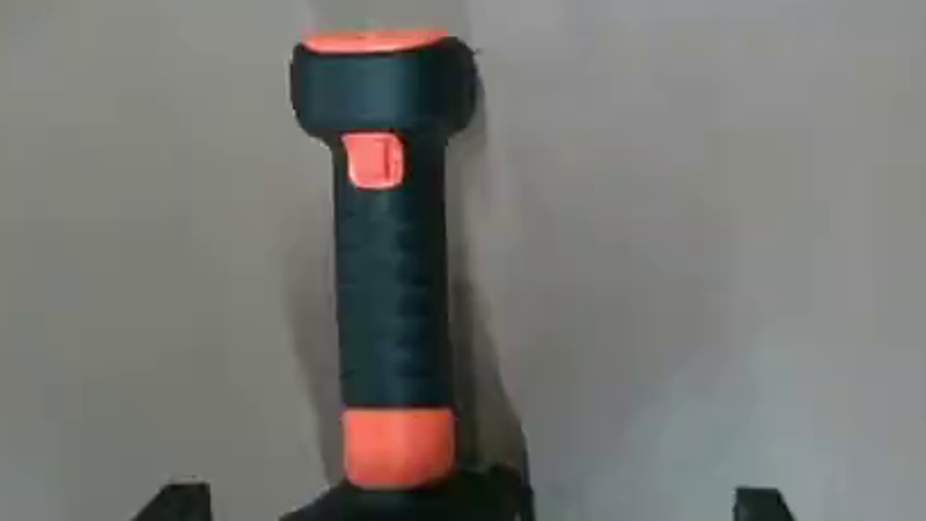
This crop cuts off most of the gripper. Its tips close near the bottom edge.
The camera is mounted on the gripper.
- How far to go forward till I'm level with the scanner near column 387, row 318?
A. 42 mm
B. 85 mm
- B
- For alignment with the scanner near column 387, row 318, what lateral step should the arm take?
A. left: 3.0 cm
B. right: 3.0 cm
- A
